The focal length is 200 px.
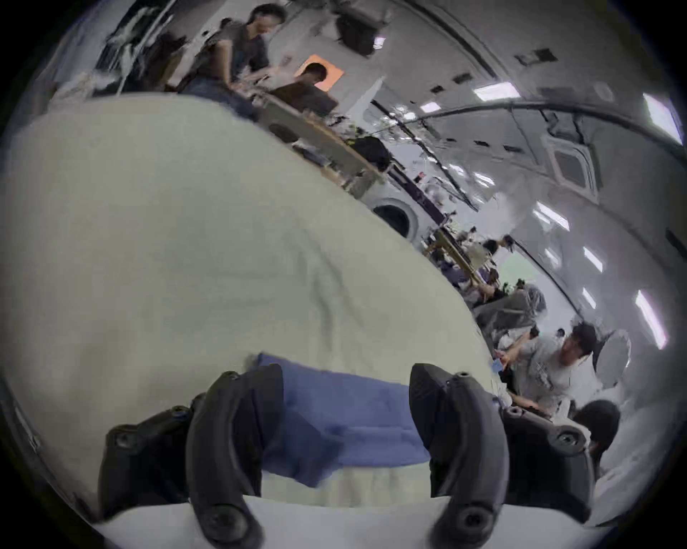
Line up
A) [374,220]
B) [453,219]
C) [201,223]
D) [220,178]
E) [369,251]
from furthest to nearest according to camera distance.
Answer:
[453,219] → [374,220] → [369,251] → [220,178] → [201,223]

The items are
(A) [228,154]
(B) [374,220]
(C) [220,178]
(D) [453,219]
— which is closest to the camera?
(C) [220,178]

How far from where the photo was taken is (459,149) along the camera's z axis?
638.7 cm

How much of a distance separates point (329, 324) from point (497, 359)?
1.043 meters

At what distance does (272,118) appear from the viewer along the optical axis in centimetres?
100.4

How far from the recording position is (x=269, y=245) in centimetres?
27.4

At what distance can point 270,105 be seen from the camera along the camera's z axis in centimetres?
88.5

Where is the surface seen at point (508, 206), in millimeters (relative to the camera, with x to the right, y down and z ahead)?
(5362, -2247, 4979)

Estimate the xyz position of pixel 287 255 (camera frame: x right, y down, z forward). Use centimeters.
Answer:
(-8.3, -2.9, 28.8)

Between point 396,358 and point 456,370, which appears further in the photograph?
point 456,370

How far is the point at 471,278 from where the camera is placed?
64.60 inches

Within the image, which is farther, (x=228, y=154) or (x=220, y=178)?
(x=228, y=154)

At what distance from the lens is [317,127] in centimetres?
89.0

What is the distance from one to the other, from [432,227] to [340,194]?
877 millimetres

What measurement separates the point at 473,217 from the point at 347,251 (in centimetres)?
715.5

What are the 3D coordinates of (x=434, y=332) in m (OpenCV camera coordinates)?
(0.240, 0.152, 0.491)

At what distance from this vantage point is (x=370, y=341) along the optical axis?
0.286m

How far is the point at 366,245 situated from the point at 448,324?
1.301 feet

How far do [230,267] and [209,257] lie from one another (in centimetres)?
2.7

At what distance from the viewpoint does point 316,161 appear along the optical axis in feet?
5.310

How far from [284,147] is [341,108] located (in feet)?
17.560

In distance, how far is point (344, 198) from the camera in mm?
796

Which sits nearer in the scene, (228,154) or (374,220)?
(228,154)
